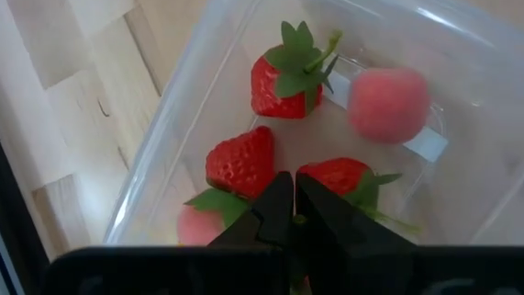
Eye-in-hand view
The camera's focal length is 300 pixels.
Prompt: Do you know how wide the pink ball at (388, 102) is?
Response: 3.0 centimetres.

Prompt: i need the depth for the pink ball at (388, 102)
Response: 10.9 centimetres.

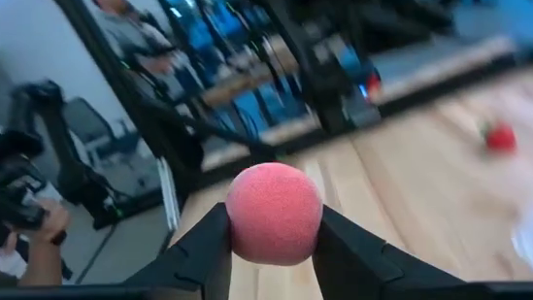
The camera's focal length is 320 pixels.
Prompt: Do you know how wide the pink-red round toy fruit at (275, 208) is?
Response: 2.8 centimetres.

Prompt: i need the depth for the pink-red round toy fruit at (275, 208)
Response: 8.9 centimetres.

